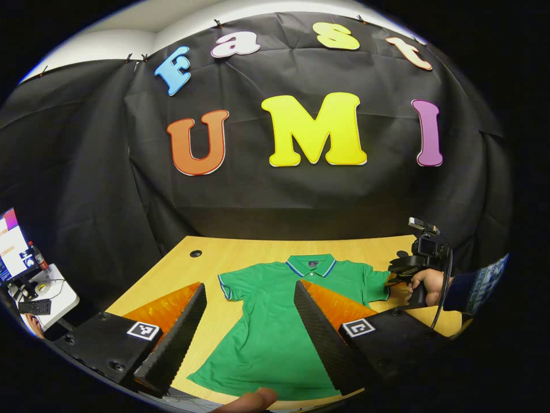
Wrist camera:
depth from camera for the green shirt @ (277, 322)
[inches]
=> 13.7 in.
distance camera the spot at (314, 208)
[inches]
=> 25.5 in.
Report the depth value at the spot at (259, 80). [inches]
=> 20.7 in.
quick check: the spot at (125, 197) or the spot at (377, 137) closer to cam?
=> The spot at (377, 137).
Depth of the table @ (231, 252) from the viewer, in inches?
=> 26.5 in.
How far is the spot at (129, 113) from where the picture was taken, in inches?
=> 23.9 in.
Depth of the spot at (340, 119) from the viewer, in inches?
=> 20.9 in.
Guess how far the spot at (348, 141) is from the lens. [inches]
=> 21.6 in.
